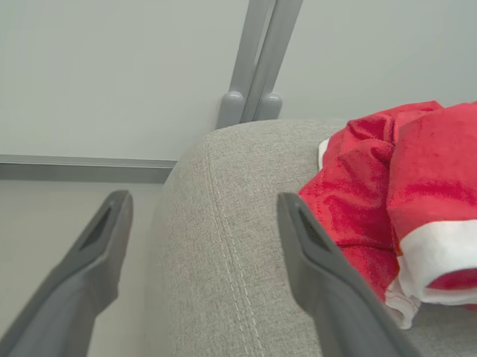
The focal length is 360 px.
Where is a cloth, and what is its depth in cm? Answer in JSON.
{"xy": [456, 219], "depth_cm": 16.2}
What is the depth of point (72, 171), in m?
0.744
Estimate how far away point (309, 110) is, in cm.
66.4
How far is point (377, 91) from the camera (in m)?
0.649
